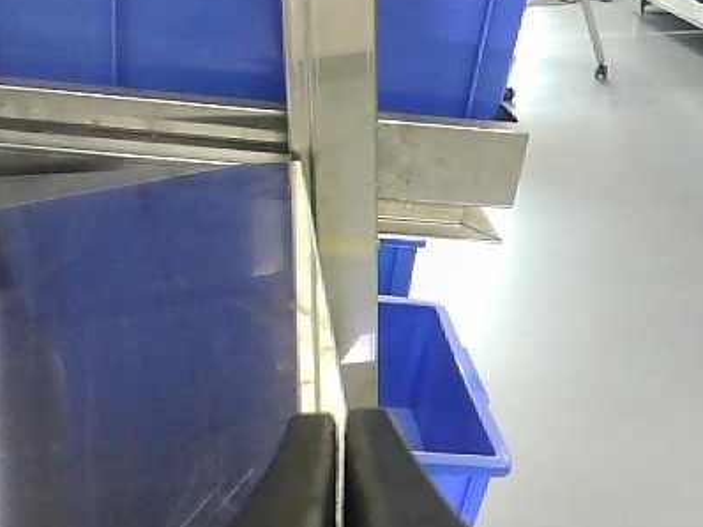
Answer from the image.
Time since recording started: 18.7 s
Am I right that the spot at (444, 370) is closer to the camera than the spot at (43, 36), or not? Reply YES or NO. NO.
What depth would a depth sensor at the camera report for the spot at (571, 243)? ~220.3cm.
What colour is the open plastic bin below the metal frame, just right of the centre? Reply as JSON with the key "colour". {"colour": "blue"}
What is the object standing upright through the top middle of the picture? It is a shiny metal post that looks like part of a frame.
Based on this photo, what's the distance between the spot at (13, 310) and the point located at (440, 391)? ~76.4cm.
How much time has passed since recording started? 18.7 seconds
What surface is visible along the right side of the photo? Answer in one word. Floor
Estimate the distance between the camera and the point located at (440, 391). ~113.8cm.
